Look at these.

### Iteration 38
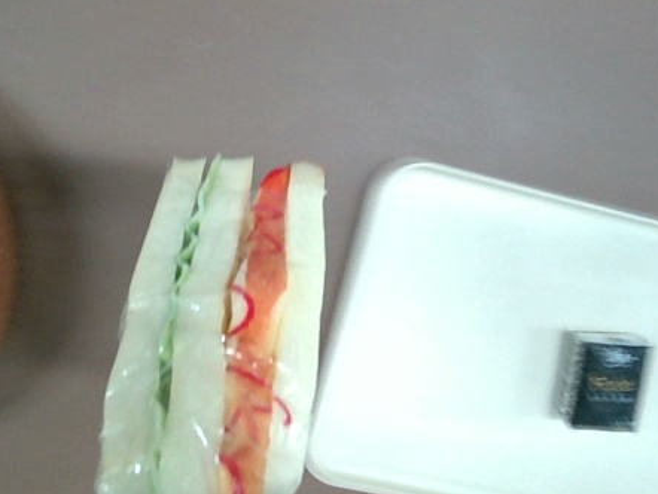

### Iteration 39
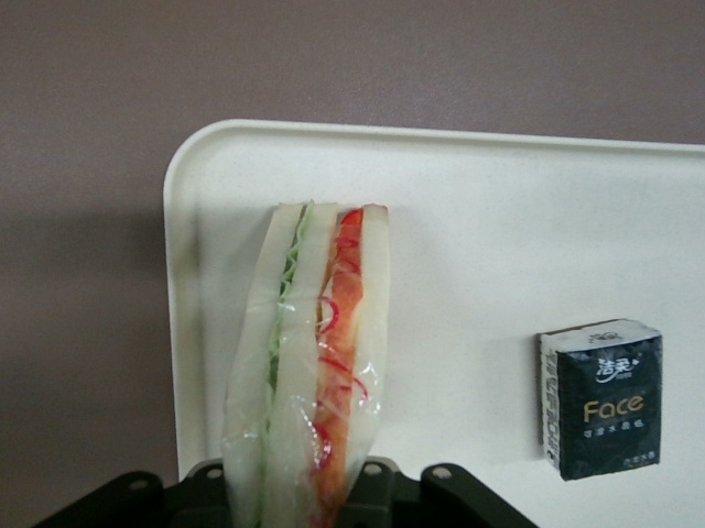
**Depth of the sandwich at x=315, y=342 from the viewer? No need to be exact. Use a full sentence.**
The z-distance from the camera to the sandwich at x=315, y=342 is 127 millimetres.

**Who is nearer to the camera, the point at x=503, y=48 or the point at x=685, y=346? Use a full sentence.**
Of the point at x=503, y=48 and the point at x=685, y=346, the lower depth value goes to the point at x=503, y=48.

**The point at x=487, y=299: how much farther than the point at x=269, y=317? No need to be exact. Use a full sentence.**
Measured from the camera, the point at x=487, y=299 sits behind the point at x=269, y=317 by 86 millimetres.

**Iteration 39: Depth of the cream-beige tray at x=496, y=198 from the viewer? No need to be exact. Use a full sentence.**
The camera is separated from the cream-beige tray at x=496, y=198 by 213 millimetres.

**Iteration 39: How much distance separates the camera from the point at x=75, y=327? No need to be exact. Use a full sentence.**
In camera coordinates, the point at x=75, y=327 has a depth of 204 millimetres.

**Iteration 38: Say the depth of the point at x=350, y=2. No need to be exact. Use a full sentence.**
The point at x=350, y=2 appears at a camera distance of 407 millimetres.

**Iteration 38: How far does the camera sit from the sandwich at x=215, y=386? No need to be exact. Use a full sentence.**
The depth of the sandwich at x=215, y=386 is 122 millimetres.

